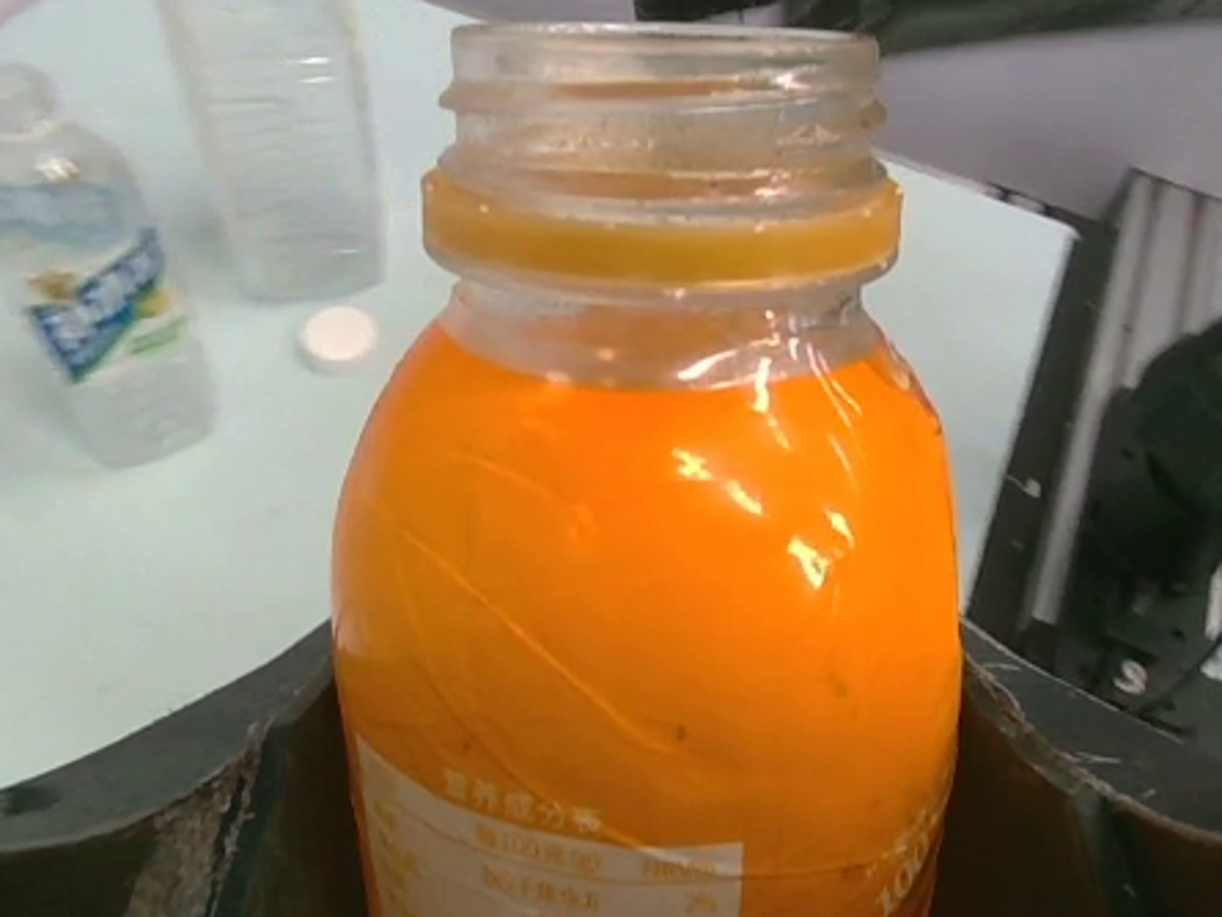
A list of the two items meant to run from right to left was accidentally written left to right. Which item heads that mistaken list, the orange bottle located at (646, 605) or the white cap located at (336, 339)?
the white cap

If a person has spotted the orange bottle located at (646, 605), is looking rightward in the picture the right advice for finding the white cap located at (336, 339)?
no

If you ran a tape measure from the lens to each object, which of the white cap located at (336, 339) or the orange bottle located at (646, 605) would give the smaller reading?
the orange bottle

